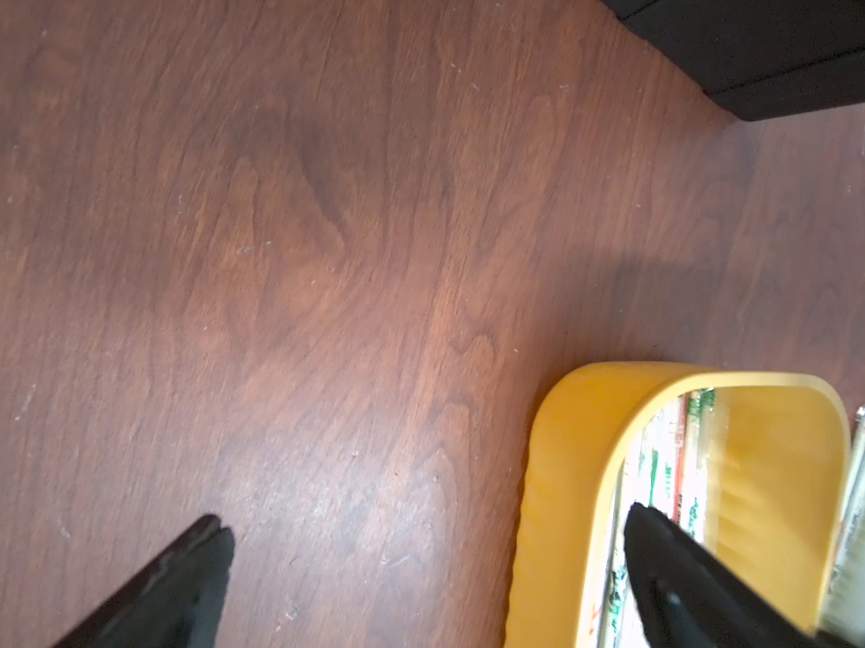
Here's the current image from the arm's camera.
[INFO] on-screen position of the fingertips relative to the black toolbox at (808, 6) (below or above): below
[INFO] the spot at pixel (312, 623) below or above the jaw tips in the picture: below
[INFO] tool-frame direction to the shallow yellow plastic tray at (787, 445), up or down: down
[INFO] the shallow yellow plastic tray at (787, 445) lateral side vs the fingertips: right
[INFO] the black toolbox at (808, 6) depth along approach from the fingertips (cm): 12.3
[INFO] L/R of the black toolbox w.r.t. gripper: right
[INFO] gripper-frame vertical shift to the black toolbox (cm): up by 10.4
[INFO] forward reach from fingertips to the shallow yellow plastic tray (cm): 10.5
